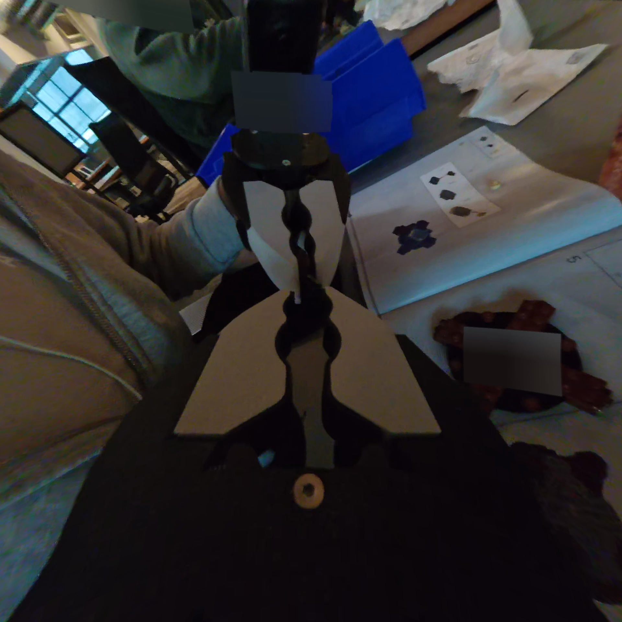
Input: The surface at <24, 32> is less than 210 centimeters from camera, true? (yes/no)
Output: No.
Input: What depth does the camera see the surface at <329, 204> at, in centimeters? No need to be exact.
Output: 18 centimeters.
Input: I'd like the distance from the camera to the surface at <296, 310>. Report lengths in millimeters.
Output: 264 millimeters.
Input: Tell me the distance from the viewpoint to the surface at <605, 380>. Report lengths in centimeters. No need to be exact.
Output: 14 centimeters.
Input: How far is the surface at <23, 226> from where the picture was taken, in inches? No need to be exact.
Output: 8 inches.
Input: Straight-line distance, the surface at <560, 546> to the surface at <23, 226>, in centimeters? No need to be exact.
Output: 38 centimeters.
